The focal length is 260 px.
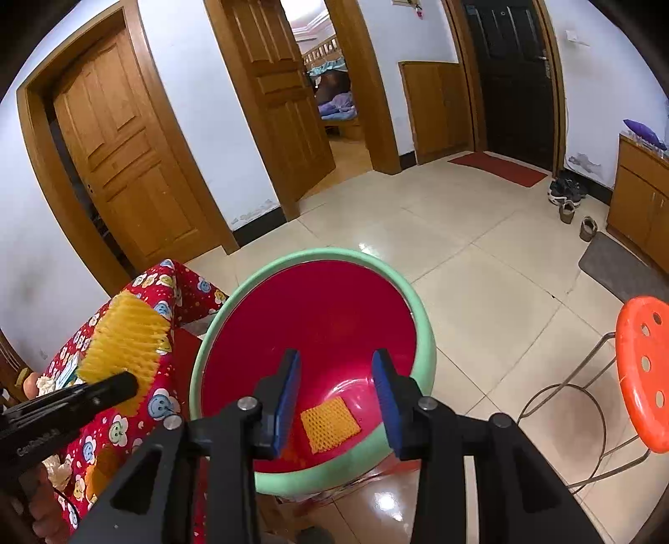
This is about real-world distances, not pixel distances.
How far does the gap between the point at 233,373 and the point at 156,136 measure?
5.358 ft

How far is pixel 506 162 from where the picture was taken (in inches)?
63.60

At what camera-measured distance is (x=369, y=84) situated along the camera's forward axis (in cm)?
134.2

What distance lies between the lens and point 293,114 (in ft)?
5.303

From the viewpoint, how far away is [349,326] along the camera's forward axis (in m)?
0.341

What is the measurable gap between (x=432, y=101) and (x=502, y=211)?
1.147 meters

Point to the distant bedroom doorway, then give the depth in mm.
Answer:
[330, 84], 3001 mm

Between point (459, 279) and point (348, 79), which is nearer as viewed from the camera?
point (459, 279)

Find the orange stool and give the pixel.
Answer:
[644, 373]

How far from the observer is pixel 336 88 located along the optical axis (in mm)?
2953

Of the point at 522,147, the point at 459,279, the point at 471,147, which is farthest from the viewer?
the point at 471,147

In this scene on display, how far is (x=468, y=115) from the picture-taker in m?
1.702

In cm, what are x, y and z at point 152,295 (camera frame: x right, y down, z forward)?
(-27.7, 0.7, 31.9)

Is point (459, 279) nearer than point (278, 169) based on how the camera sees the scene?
Yes

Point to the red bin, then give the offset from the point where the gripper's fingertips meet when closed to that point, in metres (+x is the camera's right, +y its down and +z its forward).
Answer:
(318, 335), offset (-0.025, 0.026, 0.228)

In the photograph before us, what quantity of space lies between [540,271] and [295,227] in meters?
1.354

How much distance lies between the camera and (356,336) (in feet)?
1.149

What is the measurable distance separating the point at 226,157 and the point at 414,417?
1536mm

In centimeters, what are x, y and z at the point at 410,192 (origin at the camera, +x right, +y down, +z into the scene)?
(48.4, -63.2, 152.1)

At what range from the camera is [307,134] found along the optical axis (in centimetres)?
181.9
